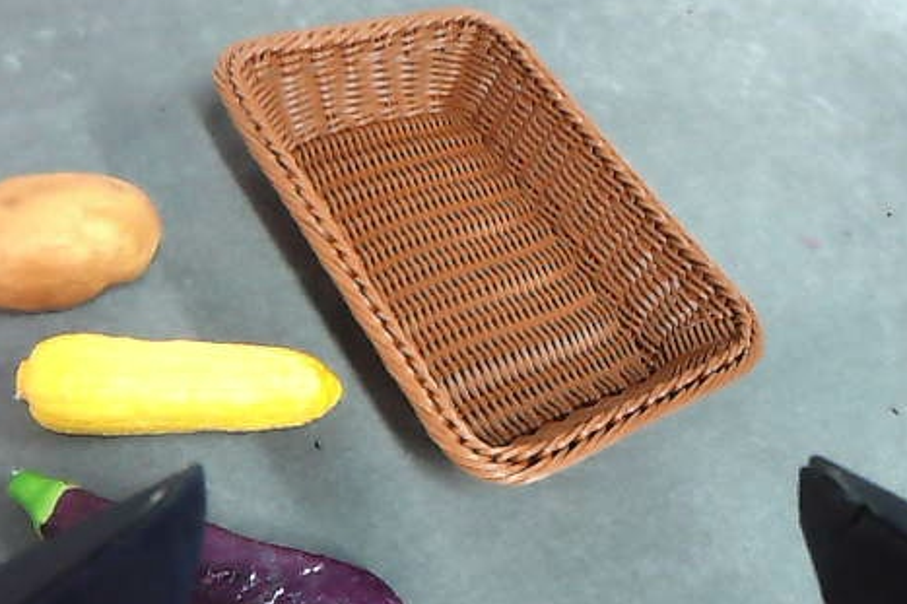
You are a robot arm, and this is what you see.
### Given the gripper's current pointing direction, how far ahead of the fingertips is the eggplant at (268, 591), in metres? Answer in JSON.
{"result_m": 0.166}

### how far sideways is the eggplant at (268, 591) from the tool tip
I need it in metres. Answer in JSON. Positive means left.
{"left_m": 0.091}

